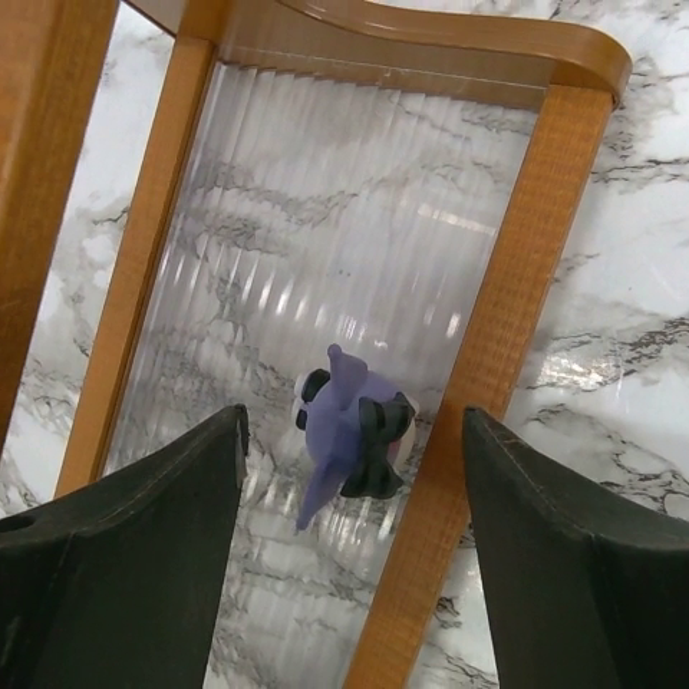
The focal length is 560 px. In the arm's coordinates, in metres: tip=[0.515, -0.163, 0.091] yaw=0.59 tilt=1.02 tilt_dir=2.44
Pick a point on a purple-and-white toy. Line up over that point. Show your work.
Purple-and-white toy: pixel (355, 416)
Going straight down, the gripper lands at: (370, 420)
Offset right in the image ~ -0.005 m
Offset up in the image ~ 0.001 m
Image right, in the arm's axes = (cos(yaw), sin(yaw)) = (cos(0.59), sin(0.59)) = (0.831, 0.556)
Image up, in the arm's axes = (-sin(yaw), cos(yaw)) = (-0.556, 0.831)
Move = offset right * image right + offset up * image up = -0.005 * (0.831, 0.556) + 0.001 * (-0.556, 0.831) = (-0.005, -0.002) m
Goal = tip + move = (0.515, -0.163) + (-0.005, -0.002) = (0.510, -0.165) m
Distance to move = sqrt((-0.005)**2 + (-0.002)**2) = 0.005 m
Already lined up (within 0.02 m)? 0.005 < 0.02, so yes
